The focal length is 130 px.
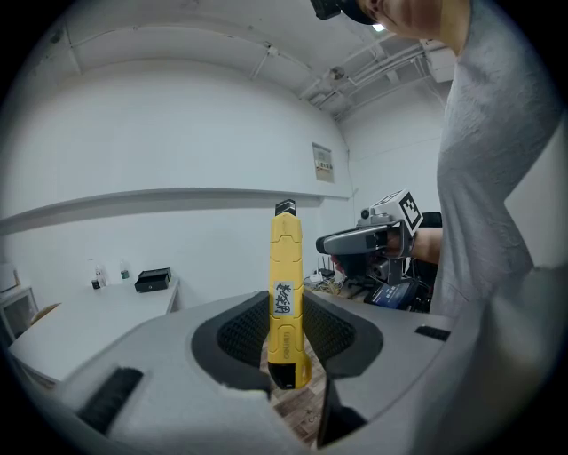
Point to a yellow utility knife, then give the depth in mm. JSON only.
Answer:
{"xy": [286, 267], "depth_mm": 102}

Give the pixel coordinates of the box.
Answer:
[154, 279]

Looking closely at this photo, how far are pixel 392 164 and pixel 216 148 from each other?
2.166m

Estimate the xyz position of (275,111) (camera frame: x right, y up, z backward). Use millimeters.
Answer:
(-91, 1325, -1271)

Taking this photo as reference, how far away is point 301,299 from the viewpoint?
96 millimetres

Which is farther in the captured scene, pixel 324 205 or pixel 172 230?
pixel 324 205

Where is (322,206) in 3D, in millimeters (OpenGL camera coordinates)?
(546, 270, -1814)

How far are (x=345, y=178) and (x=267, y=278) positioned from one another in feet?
6.139

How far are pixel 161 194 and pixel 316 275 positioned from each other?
1769 millimetres

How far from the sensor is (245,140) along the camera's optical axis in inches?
42.71

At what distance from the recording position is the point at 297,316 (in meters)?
0.094

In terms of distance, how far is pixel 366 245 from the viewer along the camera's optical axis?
6.04 inches

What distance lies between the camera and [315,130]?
1633 millimetres

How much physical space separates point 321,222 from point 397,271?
172.5cm

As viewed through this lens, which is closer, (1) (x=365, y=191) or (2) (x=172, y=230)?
(2) (x=172, y=230)

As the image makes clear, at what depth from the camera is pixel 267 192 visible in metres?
1.307

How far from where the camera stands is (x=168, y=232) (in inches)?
34.10

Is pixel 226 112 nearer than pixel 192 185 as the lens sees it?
No

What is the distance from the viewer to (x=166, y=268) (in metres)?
0.829
